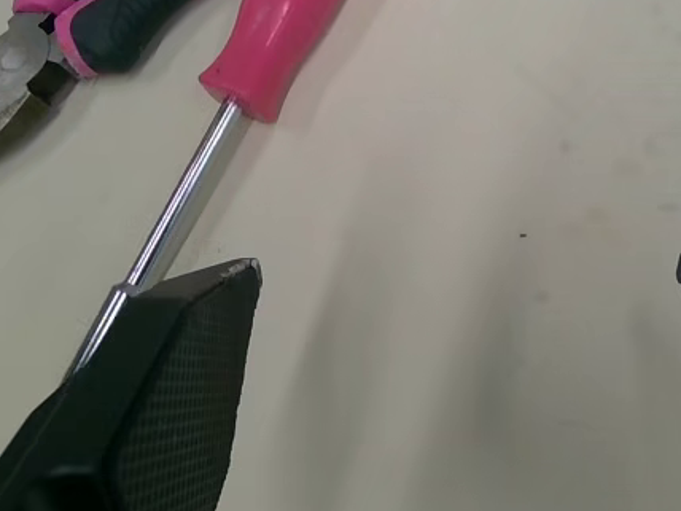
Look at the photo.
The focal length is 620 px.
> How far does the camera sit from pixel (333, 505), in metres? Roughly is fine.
0.13 metres
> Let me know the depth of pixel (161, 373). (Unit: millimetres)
68 millimetres
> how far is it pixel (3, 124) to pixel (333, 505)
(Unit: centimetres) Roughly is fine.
14 centimetres
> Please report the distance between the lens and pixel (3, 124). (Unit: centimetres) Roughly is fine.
18 centimetres
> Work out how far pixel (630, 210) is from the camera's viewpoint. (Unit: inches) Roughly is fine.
5 inches
